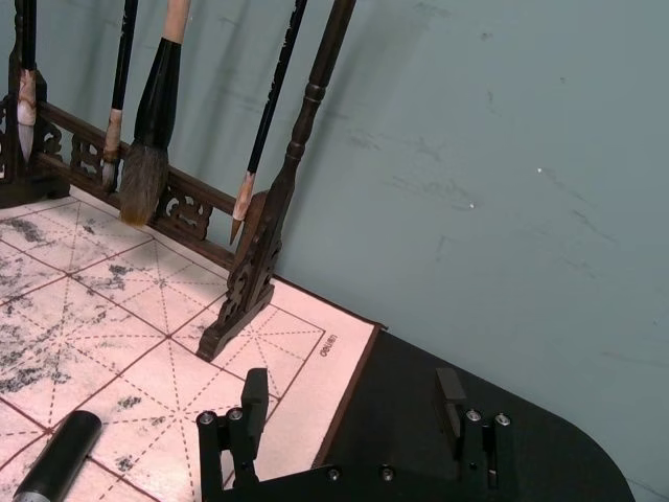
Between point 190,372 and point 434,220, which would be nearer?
point 190,372

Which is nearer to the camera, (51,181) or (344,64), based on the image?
(344,64)

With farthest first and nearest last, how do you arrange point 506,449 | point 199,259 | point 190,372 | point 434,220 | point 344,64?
1. point 199,259
2. point 434,220
3. point 344,64
4. point 190,372
5. point 506,449

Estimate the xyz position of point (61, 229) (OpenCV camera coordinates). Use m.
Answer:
(-0.248, -0.020, 0.373)

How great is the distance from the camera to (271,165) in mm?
409

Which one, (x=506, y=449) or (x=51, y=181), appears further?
(x=51, y=181)

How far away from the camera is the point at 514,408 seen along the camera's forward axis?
1.206 feet

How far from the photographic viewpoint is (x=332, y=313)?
0.407 meters

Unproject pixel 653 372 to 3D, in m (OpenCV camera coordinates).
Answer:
(0.296, 0.112, 0.375)

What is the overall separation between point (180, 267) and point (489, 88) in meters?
0.314

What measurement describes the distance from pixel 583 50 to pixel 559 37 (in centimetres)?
2.1

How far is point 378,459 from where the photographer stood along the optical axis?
27.4 centimetres

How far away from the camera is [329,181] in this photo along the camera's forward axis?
39.7 cm

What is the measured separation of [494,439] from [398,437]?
7.30 inches

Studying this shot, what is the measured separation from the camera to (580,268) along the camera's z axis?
1.183 ft

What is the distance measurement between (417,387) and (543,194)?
19.6cm

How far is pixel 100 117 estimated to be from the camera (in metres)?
0.447

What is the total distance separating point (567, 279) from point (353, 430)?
0.233 metres

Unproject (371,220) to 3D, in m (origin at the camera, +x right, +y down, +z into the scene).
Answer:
(0.038, -0.030, 0.399)

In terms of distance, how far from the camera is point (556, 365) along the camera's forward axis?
39.7cm

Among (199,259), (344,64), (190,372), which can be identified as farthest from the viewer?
(199,259)

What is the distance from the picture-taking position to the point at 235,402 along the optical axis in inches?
11.01

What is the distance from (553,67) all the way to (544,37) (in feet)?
0.078
